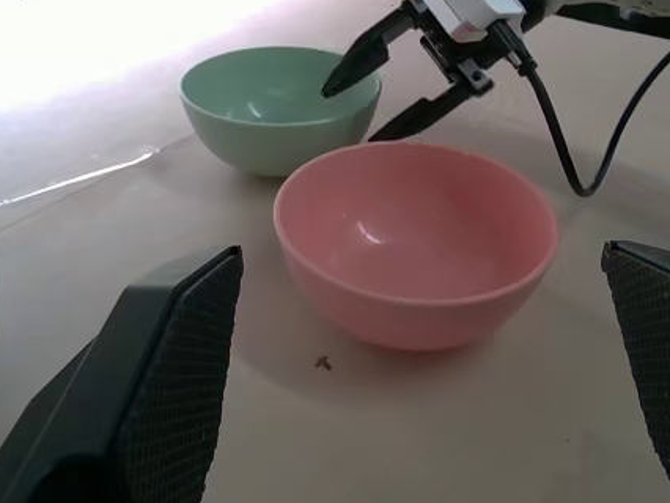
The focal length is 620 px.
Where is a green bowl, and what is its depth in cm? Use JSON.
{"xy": [254, 104], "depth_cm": 45.1}
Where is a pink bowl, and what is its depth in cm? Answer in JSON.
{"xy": [419, 245], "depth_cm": 34.1}
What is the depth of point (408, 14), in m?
0.352
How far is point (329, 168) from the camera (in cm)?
33.7
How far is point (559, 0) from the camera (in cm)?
36.1
